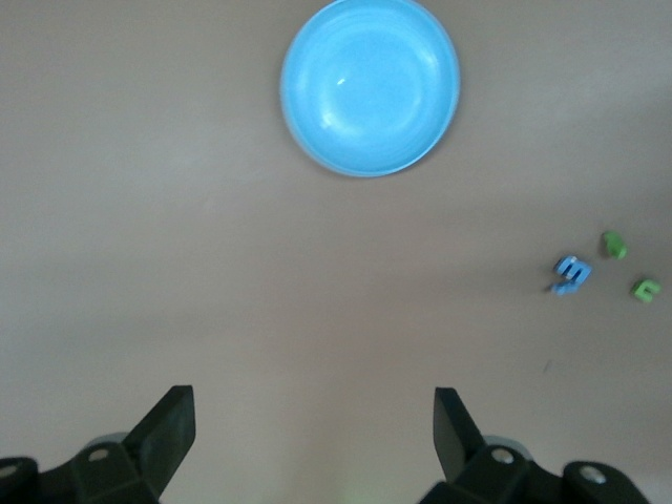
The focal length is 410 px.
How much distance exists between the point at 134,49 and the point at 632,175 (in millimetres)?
627

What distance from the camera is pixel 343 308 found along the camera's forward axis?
0.544 metres

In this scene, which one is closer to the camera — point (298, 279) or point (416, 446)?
point (298, 279)

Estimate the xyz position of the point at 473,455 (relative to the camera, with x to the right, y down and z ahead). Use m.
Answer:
(0.037, 0.055, 0.112)

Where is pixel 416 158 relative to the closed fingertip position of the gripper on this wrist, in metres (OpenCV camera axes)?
(0.101, -0.178, 0.315)

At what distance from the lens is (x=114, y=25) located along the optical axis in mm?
493

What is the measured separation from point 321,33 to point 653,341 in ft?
1.868

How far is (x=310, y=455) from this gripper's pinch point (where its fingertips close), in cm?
48.4

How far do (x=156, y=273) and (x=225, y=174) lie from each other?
166 millimetres

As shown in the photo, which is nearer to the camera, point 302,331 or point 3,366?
point 302,331

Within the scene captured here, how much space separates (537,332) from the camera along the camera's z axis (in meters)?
0.533

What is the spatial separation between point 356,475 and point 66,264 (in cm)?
50.8

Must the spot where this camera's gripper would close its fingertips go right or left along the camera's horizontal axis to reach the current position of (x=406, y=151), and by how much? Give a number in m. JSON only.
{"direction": "right", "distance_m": 0.091}

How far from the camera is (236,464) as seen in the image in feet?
1.975

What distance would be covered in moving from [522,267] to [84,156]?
1.917 ft

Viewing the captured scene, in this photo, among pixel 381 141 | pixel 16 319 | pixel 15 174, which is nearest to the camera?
pixel 381 141

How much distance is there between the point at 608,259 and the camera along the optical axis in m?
0.509

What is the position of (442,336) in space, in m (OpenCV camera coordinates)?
(0.138, 0.107, 0.543)

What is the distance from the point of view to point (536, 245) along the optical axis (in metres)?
0.512

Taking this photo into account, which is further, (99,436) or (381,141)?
(99,436)

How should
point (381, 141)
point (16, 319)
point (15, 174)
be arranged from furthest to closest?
point (16, 319) → point (15, 174) → point (381, 141)

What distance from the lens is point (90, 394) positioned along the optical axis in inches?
23.39

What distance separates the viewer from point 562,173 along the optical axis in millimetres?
493

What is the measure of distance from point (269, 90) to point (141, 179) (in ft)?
0.665

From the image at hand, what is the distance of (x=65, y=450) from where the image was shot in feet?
2.020

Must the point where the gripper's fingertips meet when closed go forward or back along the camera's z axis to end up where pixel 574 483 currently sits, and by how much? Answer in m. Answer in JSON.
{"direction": "back", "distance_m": 0.071}

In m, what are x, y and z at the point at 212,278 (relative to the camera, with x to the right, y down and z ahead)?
(-0.171, 0.030, 0.548)
